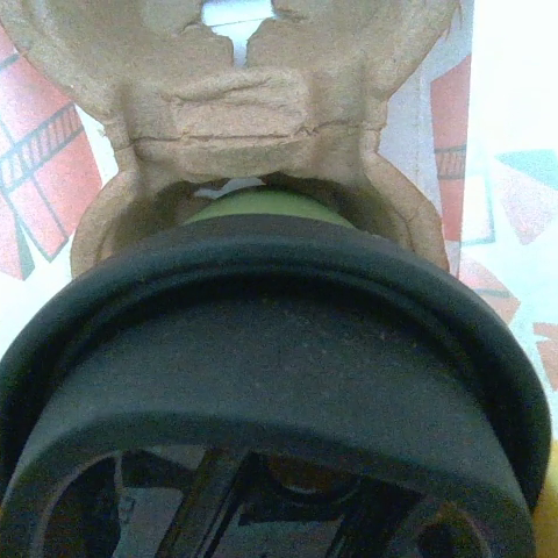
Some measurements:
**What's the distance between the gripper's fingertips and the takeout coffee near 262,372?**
4.6 cm in a straight line.

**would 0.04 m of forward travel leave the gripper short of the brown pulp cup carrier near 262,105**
yes

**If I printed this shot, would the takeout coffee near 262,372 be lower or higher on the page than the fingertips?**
The takeout coffee near 262,372 is higher in the shot.

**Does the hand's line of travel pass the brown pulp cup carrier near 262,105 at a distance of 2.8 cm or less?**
no

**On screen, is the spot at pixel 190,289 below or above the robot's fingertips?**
In the shot, the spot at pixel 190,289 is above the robot's fingertips.

